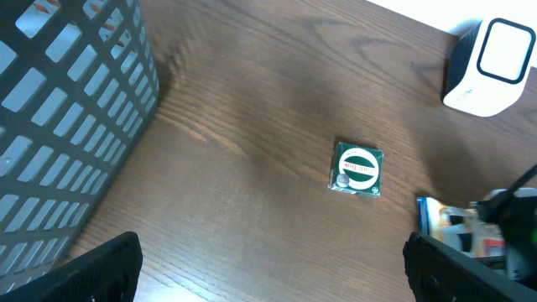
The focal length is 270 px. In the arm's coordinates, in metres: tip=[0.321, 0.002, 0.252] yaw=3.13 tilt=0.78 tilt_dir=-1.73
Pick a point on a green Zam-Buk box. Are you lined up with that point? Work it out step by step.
Green Zam-Buk box: pixel (357, 160)
Spot straight below the gripper: (239, 242)
Offset right in the picture: about 0.153 m
Offset up in the picture: about 0.106 m
Picture right, in the arm's axes = (cos(yaw), sin(yaw)) = (cos(3.13), sin(3.13)) = (-1.000, 0.012)
Picture up, in the arm's axes = (-sin(yaw), cos(yaw)) = (-0.012, -1.000)
Move = offset right * picture right + offset up * picture up = 0.153 * (-1.000, 0.012) + 0.106 * (-0.012, -1.000) = (-0.154, -0.104) m
New position = tip + move = (0.321, 0.002) + (-0.154, -0.104) = (0.167, -0.102) m
Distance to move = sqrt((-0.154)^2 + (-0.104)^2) = 0.186 m
Lined up (within 0.02 m)? 0.186 >= 0.02, so no
